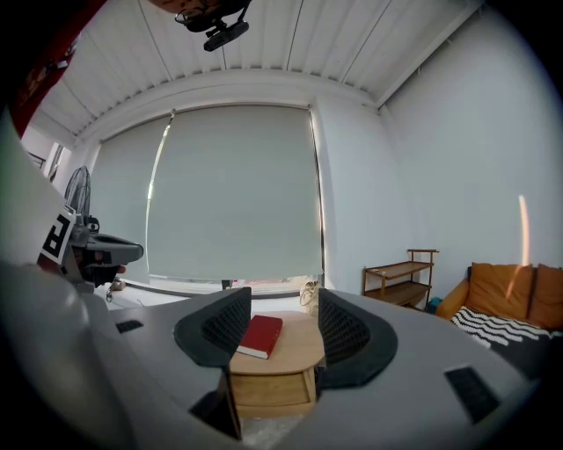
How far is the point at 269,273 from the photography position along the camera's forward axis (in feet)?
3.690

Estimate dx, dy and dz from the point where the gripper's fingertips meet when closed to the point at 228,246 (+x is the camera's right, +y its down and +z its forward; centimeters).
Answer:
(-48.2, 15.8, 98.1)

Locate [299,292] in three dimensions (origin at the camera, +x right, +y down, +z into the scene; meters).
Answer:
(0.151, 0.704, 1.233)

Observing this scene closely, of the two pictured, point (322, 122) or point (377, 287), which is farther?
point (322, 122)

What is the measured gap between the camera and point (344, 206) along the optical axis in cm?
106.4

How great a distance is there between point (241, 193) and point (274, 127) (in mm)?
854

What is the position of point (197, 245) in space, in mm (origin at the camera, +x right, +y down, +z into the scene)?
(-772, 207, 1041)

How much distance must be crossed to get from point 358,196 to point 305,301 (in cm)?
102.3

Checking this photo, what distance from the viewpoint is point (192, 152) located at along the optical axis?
1.104 meters

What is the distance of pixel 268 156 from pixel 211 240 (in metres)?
0.956

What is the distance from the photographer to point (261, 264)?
44.11 inches

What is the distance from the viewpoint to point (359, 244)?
1055 millimetres

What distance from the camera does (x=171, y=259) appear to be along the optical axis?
983 millimetres

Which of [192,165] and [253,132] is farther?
[253,132]

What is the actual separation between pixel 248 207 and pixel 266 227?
239 mm

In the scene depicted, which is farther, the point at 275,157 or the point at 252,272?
the point at 275,157

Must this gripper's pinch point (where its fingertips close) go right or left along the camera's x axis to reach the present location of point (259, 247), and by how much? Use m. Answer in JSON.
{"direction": "left", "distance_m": 0.208}

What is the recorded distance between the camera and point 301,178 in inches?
49.54

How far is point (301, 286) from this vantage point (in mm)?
1267

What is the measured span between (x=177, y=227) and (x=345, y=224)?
4.906 ft

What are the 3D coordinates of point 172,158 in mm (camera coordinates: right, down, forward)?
(-1173, -671, 1064)

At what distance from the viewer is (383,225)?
44.14 inches

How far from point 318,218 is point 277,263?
1.855 feet

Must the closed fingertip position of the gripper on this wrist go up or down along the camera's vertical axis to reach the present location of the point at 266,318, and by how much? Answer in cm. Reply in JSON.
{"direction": "down", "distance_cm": 53.7}

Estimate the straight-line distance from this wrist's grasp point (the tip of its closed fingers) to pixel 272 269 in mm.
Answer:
1093
